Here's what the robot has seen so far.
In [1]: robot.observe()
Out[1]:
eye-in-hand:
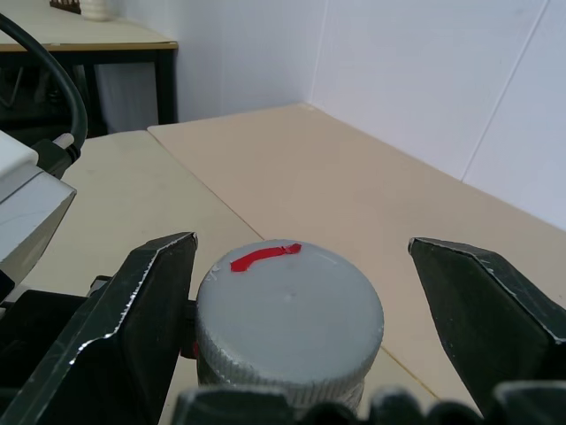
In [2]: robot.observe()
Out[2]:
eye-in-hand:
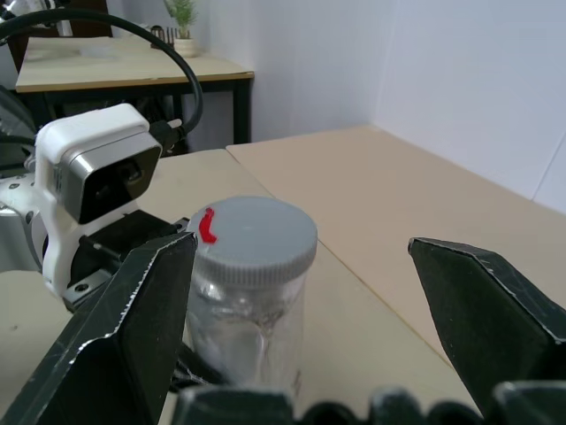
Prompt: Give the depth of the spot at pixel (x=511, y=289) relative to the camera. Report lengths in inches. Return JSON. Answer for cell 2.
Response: {"estimate_in": 2.6}

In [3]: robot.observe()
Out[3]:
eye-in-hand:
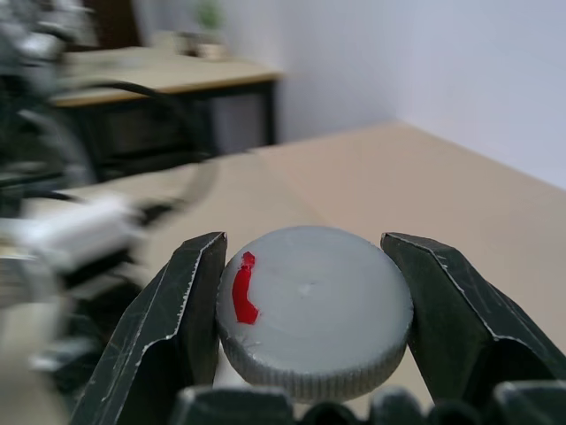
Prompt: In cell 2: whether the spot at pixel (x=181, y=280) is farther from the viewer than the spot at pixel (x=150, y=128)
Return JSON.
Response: {"estimate": false}

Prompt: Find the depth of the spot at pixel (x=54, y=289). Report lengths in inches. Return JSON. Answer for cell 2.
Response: {"estimate_in": 6.9}

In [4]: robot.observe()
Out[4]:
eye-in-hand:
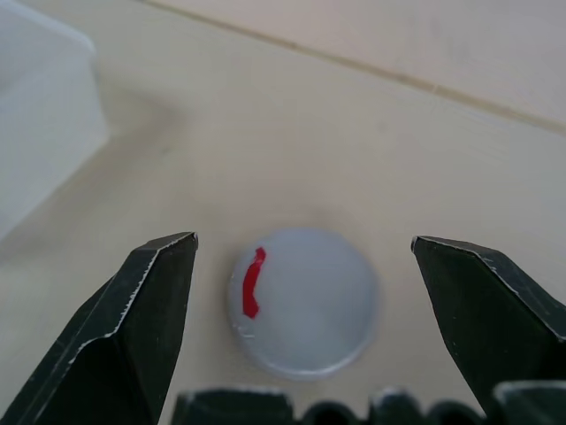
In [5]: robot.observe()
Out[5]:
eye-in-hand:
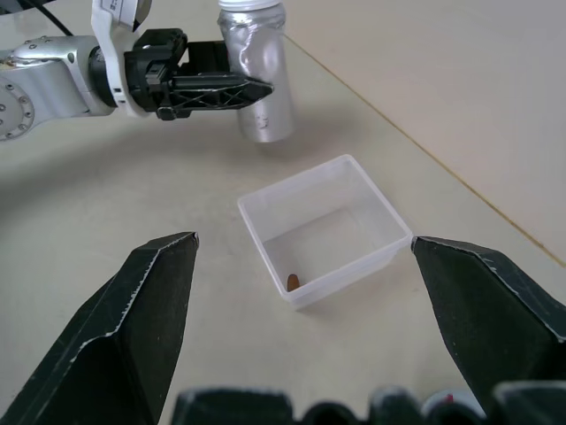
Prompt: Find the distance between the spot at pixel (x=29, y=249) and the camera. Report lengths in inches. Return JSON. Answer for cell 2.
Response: {"estimate_in": 8.4}

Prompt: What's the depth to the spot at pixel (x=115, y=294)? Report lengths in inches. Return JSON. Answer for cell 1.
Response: {"estimate_in": 2.5}

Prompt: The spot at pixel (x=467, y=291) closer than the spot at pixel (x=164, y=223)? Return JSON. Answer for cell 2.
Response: {"estimate": true}

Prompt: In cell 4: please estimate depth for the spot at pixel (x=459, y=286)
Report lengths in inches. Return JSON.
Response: {"estimate_in": 3.1}

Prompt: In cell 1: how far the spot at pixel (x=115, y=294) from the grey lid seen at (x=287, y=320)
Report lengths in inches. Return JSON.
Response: {"estimate_in": 1.3}

